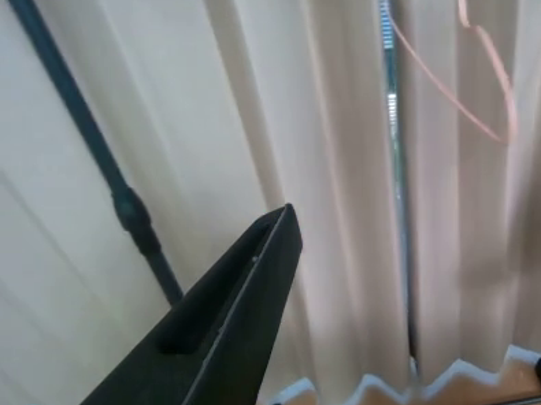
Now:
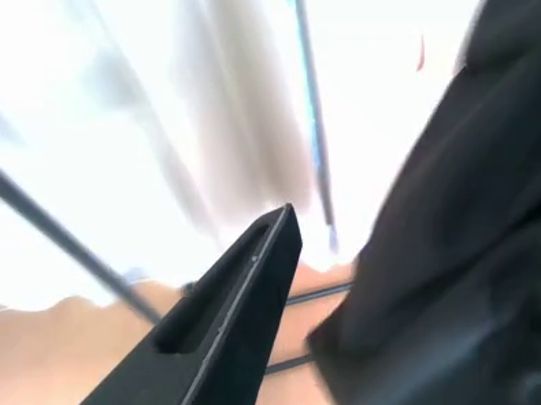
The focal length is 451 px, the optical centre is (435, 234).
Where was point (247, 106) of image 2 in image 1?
[354, 233]
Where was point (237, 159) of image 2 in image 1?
[340, 280]
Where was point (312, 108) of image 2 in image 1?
[409, 235]
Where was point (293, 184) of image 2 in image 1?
[385, 306]
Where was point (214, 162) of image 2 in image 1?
[321, 281]
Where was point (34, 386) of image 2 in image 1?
out of view
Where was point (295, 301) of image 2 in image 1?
out of view
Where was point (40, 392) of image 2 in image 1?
out of view
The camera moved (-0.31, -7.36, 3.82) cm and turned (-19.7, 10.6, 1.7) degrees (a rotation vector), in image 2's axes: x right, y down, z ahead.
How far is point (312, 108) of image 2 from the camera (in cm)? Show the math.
In image 1: (409, 235)
Lens distortion: small
Without the rotation = (409, 235) rotated by (19.7, -10.6, -1.7) degrees = (316, 73)
Parallax in y = 73 - 108 = -35 px
Pixels from centre = 73 - 234 = -161 px
Depth = (focal length * move down - pixels from centre * move ahead) / parallax = (451 * (-7.36) - (-161) * 3.82) / (-35) = (-3319.36 - (-615.02)) / (-35) = -2704.34 / (-35) = 77.3 cm
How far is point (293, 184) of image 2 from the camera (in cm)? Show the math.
In image 1: (385, 306)
Lens distortion: small
Without the rotation = (385, 306) rotated by (19.7, -10.6, -1.7) degrees = (296, 152)
Parallax in y = 152 - 184 = -32 px
Pixels from centre = 152 - 234 = -82 px
Depth = (focal length * move down - pixels from centre * move ahead) / parallax = (451 * (-7.36) - (-82) * 3.82) / (-32) = (-3319.36 - (-313.24)) / (-32) = -3006.12 / (-32) = 93.9 cm
